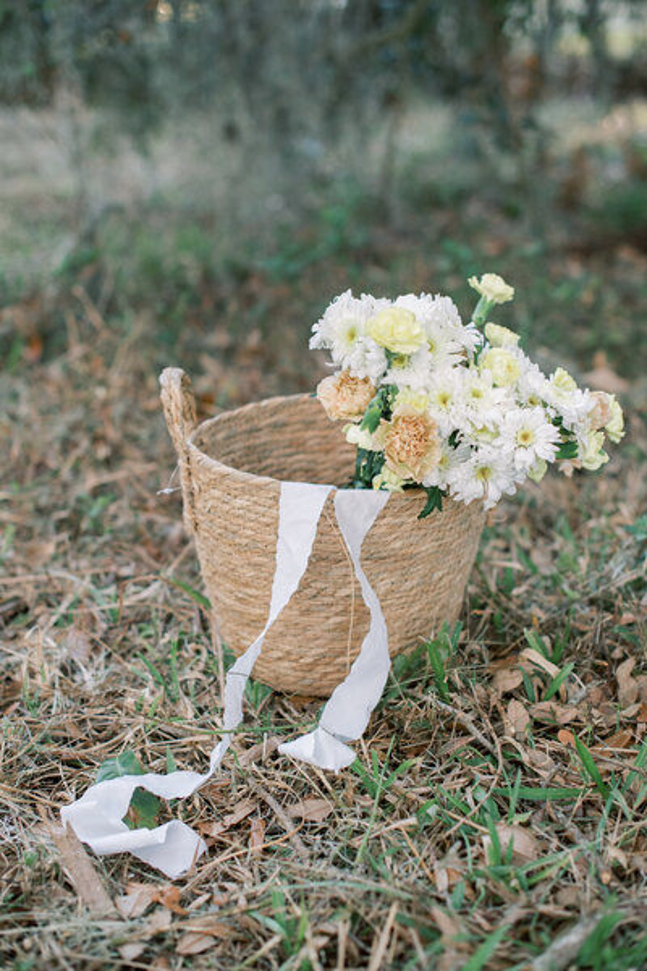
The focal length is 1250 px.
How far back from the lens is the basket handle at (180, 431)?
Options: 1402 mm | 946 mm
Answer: 1402 mm
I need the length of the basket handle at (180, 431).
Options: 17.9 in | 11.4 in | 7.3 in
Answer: 7.3 in
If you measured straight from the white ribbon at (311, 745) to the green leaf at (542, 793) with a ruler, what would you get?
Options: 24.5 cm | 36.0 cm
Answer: 24.5 cm
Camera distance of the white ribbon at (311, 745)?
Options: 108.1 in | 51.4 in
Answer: 51.4 in
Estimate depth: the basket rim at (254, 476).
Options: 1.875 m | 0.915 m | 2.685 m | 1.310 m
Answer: 1.310 m
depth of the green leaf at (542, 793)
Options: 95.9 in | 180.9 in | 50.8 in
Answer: 50.8 in
